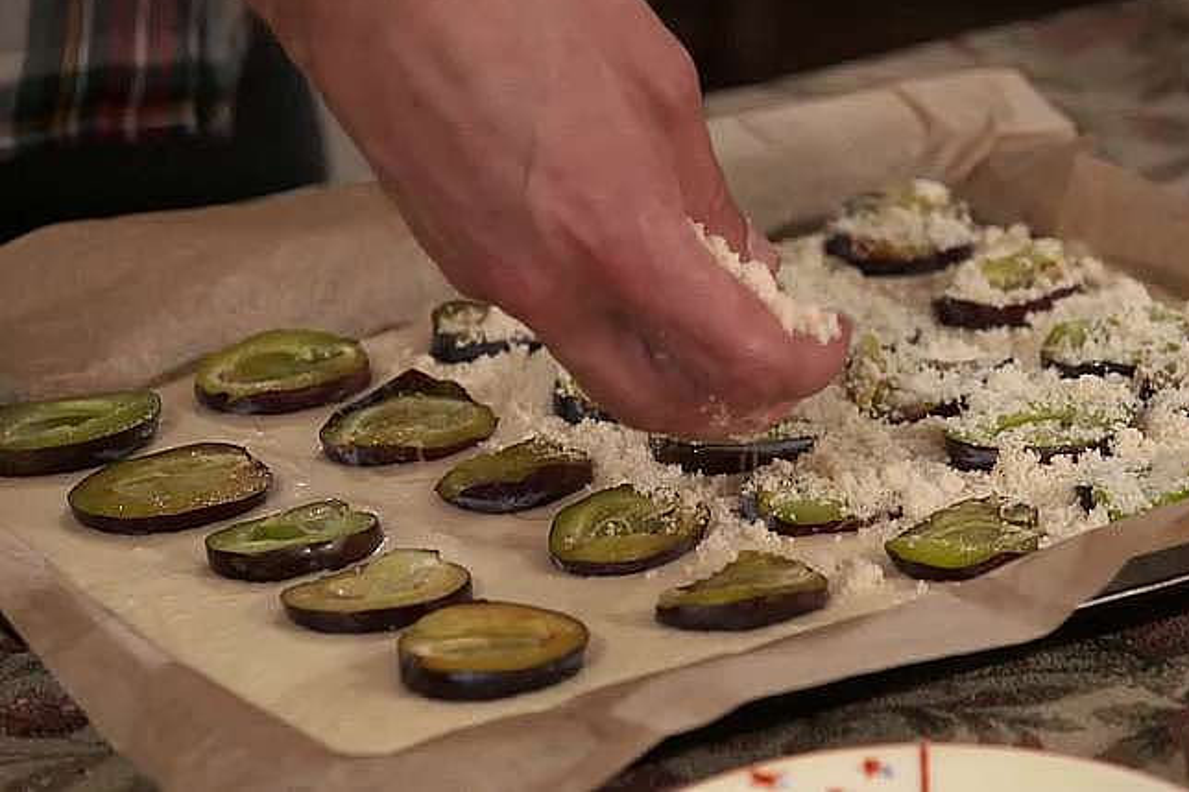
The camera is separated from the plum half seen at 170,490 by seventy-two centimetres.
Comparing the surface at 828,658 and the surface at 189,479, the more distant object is the surface at 189,479.
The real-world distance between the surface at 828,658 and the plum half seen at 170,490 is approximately seventeen centimetres.
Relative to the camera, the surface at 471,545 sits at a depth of seventy-one centimetres.
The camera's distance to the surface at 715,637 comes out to sixty-five centimetres.
